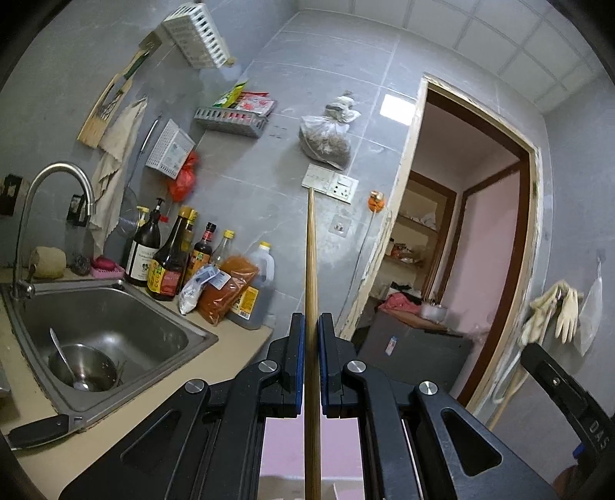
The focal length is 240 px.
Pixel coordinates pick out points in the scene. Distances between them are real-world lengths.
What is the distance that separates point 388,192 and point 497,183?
128.7cm

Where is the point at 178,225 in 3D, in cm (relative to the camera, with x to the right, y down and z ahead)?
(-35.3, -9.3, 56.5)

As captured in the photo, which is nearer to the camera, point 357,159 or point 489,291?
point 357,159

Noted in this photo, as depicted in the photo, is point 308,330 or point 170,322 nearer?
point 308,330

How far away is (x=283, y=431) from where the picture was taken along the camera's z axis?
27.7 centimetres

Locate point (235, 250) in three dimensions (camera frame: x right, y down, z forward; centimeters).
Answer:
(-23.7, -2.9, 74.5)

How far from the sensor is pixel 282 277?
73.6 cm

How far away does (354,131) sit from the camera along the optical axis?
0.736 metres

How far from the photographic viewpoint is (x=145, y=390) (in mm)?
232

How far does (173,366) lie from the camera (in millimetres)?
318

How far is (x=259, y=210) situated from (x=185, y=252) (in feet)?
0.897

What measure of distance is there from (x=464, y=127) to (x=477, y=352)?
156.5 cm

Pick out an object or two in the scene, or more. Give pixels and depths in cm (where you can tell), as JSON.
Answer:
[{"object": "long wooden chopstick", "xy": [311, 254], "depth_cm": 16.5}, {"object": "steel sink", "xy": [108, 327]}]

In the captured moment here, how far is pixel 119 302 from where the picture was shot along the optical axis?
1.527ft

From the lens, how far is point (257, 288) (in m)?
0.642

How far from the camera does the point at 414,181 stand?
1947 mm

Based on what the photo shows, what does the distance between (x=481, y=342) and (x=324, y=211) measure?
114.0cm

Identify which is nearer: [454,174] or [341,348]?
[341,348]
